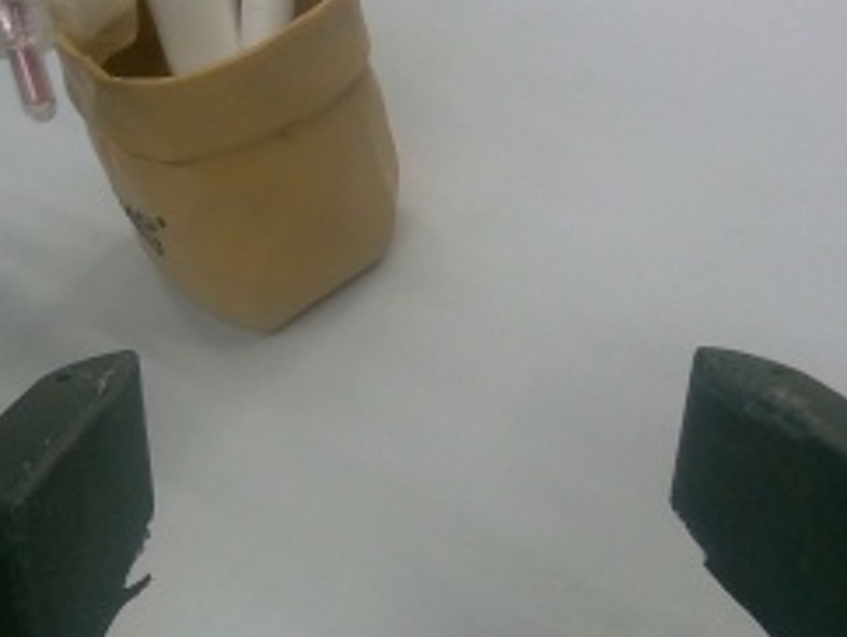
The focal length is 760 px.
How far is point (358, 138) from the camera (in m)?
0.178
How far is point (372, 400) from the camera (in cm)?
18.8
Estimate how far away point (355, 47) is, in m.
0.163
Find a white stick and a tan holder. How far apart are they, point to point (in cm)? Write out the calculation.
White stick: pixel (208, 22), depth ≈ 17.9 cm
Tan holder: pixel (243, 148), depth ≈ 16.1 cm
Difference in the image plane ≈ 3.7 cm
Depth difference = 17.9 − 16.1 = 1.8 cm
Distance = √(difference in the image plane² + depth difference²) = √(3.7² + 1.8²) = 4.1 cm
